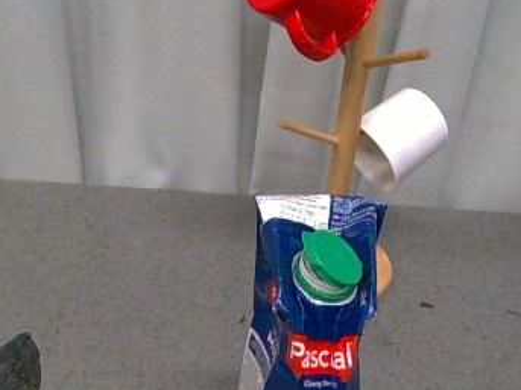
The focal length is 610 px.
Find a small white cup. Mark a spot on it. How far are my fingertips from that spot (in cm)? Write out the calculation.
Where the fingertips would meet: pixel (291, 356), depth: about 10.2 cm
Small white cup: pixel (404, 129), depth: about 51.2 cm
Ahead = object depth - fingertip depth = 51.2 - 10.2 = 41.0 cm
Right of the fingertips: about 13.7 cm
Down from the fingertips: about -11.7 cm
Total distance = sqrt(ahead^2 + right^2 + down^2) = sqrt(41.0^2 + 13.7^2 + (-11.7)^2) = 44.8 cm
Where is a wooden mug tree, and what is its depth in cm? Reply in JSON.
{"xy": [360, 61], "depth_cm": 47.5}
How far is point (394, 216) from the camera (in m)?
0.698
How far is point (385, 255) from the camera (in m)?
0.607
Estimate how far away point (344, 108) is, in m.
0.500
